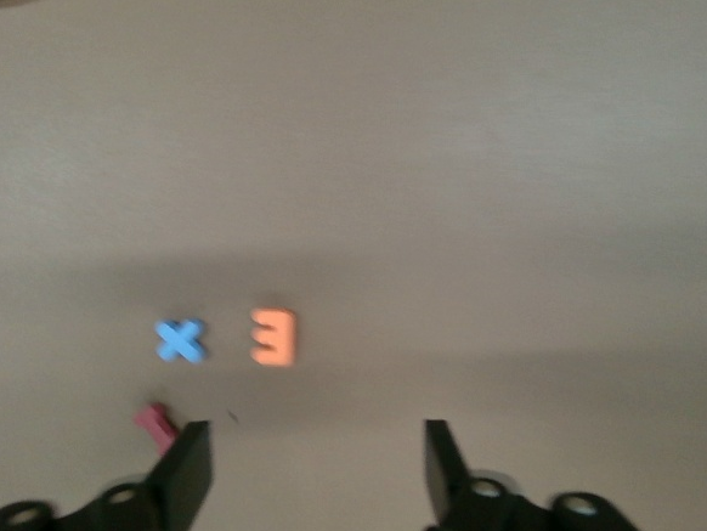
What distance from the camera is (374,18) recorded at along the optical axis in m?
0.250

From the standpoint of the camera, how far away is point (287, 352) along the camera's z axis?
26.9cm

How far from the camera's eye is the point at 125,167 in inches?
10.57

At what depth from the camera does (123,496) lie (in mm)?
107

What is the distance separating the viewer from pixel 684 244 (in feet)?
0.841

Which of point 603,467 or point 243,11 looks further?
point 603,467

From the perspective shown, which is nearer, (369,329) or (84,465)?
(369,329)

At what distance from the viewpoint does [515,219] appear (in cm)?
26.0

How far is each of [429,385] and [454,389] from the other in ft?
0.049

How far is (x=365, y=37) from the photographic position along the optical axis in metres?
0.252

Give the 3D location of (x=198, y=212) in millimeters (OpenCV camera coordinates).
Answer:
(-89, -31, 269)

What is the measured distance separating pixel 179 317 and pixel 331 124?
143mm

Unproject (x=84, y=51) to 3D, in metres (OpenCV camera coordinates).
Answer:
(-0.152, -0.121, 0.261)

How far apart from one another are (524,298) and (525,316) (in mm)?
11

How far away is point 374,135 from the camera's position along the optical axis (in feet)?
0.847

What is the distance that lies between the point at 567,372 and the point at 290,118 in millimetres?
212

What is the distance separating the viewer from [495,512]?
10.1 cm

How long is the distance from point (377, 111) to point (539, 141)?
3.52 inches

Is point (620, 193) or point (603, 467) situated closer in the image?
point (620, 193)

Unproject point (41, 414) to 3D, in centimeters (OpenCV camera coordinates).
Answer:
(-19.7, 9.5, 29.2)

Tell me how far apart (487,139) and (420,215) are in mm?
54
